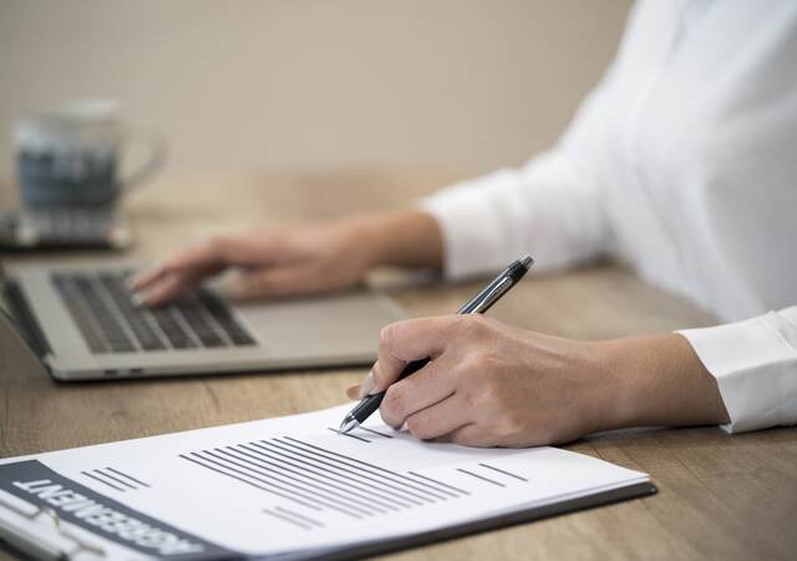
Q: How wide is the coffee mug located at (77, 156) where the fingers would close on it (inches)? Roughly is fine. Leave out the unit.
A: 3
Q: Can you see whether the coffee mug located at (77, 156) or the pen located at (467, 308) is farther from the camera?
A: coffee mug
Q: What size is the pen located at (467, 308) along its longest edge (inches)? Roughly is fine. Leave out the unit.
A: 5
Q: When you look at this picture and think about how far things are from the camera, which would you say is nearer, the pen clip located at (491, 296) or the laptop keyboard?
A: pen clip
